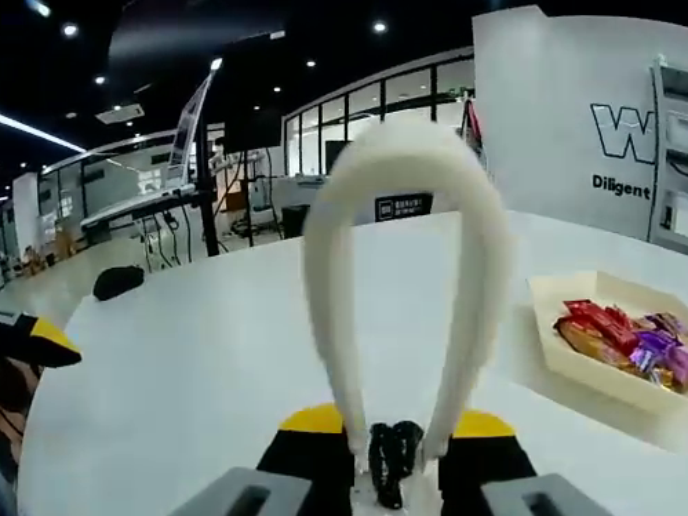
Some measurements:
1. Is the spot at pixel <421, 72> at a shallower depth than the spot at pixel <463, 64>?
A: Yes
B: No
B
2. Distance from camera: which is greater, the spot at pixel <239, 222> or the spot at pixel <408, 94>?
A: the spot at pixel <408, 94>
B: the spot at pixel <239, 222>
B
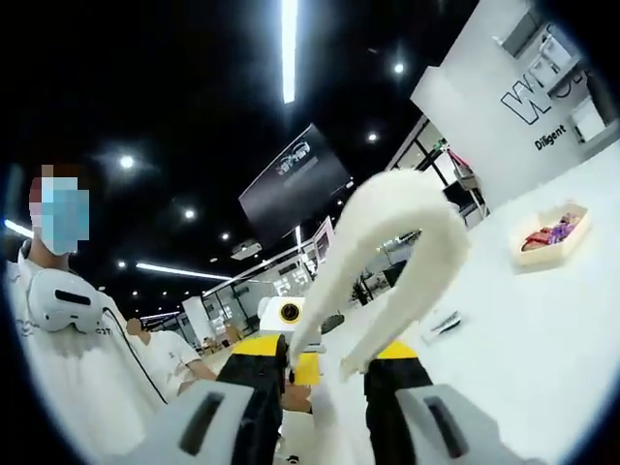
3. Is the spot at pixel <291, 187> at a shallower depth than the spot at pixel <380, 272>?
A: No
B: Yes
B
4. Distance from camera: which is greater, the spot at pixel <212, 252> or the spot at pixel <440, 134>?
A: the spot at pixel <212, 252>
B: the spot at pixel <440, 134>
A
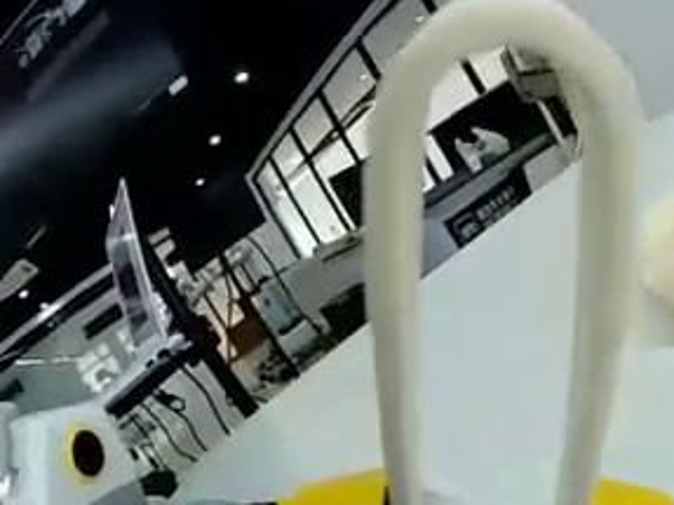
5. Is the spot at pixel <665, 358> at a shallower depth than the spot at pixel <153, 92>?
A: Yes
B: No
A
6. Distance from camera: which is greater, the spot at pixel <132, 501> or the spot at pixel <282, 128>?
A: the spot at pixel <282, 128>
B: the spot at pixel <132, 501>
A
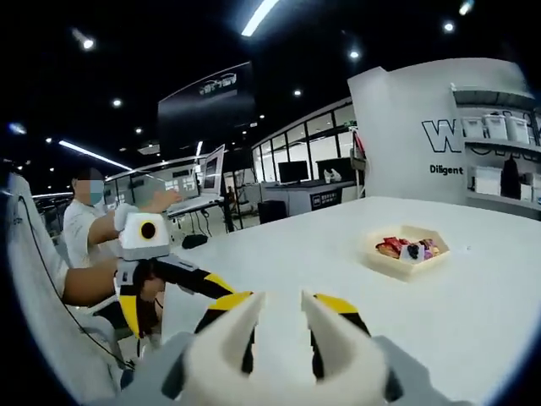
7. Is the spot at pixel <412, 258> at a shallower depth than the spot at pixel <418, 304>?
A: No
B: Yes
A
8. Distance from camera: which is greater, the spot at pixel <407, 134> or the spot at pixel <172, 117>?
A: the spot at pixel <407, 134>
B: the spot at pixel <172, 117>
A
